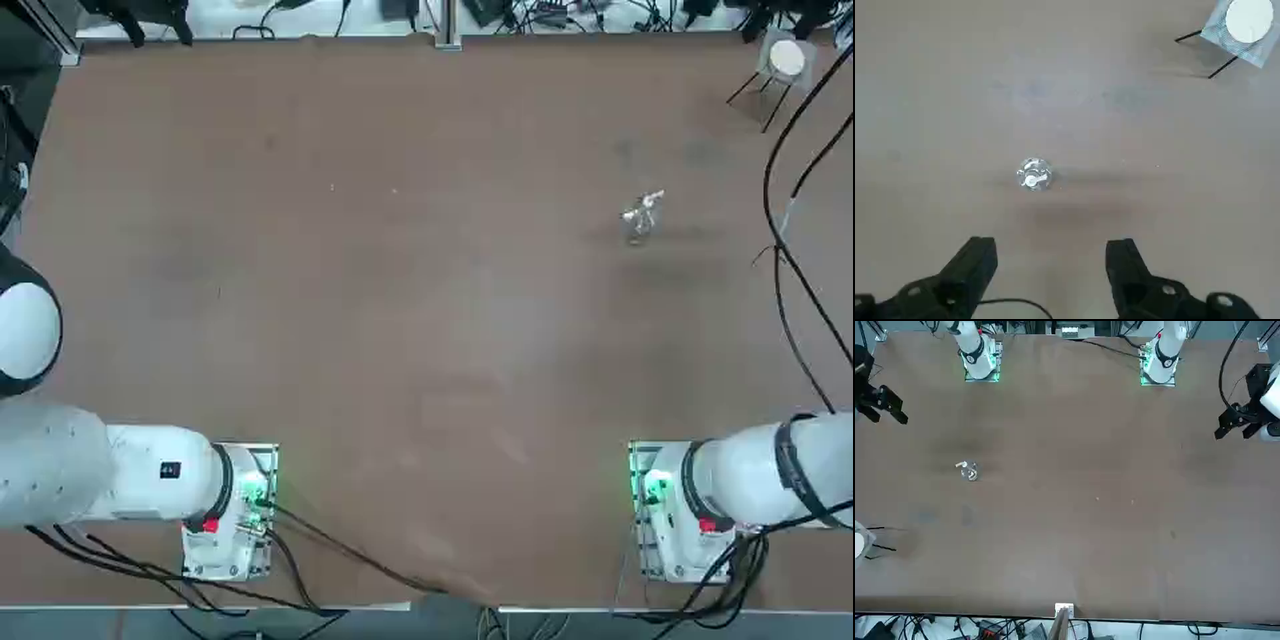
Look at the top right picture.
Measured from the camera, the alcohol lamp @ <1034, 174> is 60 centimetres away.
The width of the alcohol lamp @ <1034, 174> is 8 centimetres.
